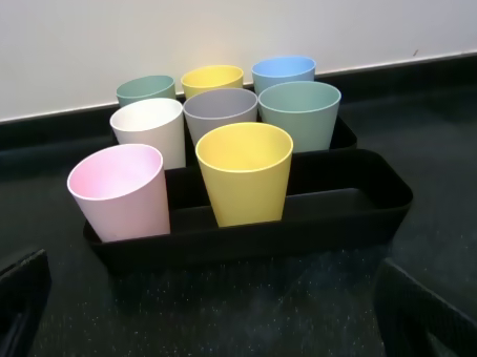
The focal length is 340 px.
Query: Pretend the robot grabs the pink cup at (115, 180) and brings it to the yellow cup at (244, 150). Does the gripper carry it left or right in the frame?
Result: right
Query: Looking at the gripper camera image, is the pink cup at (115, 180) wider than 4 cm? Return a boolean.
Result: true
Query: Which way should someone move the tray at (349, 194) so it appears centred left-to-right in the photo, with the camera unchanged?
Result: left
